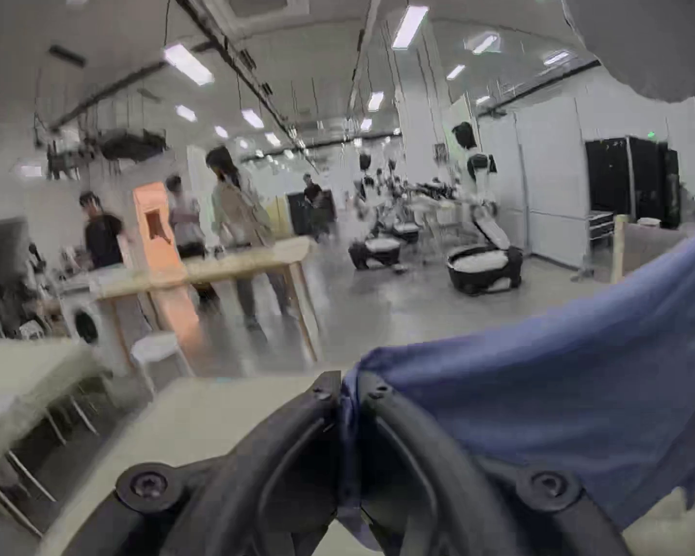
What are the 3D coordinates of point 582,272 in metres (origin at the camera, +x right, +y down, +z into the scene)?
(2.342, 0.006, 2.110)

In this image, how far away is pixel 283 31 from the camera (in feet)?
14.24

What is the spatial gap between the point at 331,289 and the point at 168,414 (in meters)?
2.64

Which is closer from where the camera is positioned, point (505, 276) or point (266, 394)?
point (266, 394)

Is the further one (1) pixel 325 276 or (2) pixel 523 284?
(1) pixel 325 276

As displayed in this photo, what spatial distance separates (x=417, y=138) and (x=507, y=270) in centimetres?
411.4

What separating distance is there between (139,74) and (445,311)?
5470mm

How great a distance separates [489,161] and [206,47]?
4126mm

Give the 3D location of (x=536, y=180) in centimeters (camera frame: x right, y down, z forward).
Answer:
(215.9, -106.6, 253.1)

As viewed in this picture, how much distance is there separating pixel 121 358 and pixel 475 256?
3302 millimetres

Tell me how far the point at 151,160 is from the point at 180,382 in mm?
7030

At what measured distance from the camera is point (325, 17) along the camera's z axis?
13.220 ft

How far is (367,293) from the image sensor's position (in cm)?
302.9

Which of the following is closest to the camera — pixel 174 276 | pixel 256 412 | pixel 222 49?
pixel 256 412

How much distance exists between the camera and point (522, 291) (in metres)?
2.21

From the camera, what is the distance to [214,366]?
204.6 cm

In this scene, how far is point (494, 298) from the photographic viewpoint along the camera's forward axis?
7.340 feet

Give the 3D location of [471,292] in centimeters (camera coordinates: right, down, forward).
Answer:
(112.5, 14.9, 236.0)

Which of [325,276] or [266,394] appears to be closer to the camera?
[266,394]

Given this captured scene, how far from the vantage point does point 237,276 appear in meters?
1.59

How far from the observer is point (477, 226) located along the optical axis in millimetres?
2342

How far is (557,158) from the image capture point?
2.10m

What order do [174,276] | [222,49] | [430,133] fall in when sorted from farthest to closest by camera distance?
[430,133] > [222,49] > [174,276]
